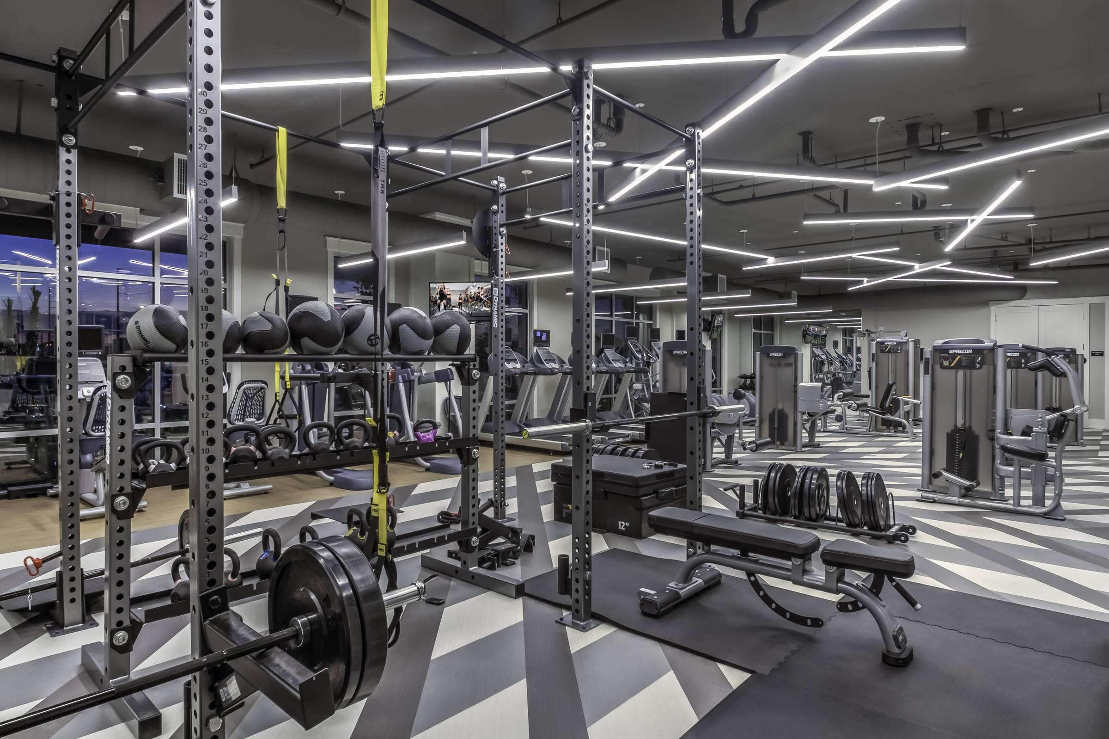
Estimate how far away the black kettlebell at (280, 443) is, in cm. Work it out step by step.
Endpoints: (274, 424), (274, 462)
Real span ≈ 17.1 cm
Span in the image = 462 - 424 = 38 px
Focal length ≈ 590 px
Depth = focal length * real span / span in the image = 590 * 17.1 / 38 = 265.5 cm
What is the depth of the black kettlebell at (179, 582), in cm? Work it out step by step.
Endpoints: (181, 555), (179, 601)
Real span ≈ 20.0 cm
Span in the image = sqrt((181 - 179)^2 + (601 - 555)^2) = 46 px
Depth = focal length * real span / span in the image = 590 * 20.0 / 46 = 256.5 cm
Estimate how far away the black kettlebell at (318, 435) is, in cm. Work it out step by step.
Endpoints: (301, 437), (335, 437)
Real span ≈ 16.9 cm
Span in the image = 335 - 301 = 34 px
Depth = focal length * real span / span in the image = 590 * 16.9 / 34 = 293.3 cm
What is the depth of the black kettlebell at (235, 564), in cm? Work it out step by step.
Endpoints: (231, 548), (232, 587)
Real span ≈ 18.1 cm
Span in the image = sqrt((232 - 231)^2 + (587 - 548)^2) = 39 px
Depth = focal length * real span / span in the image = 590 * 18.1 / 39 = 273.8 cm
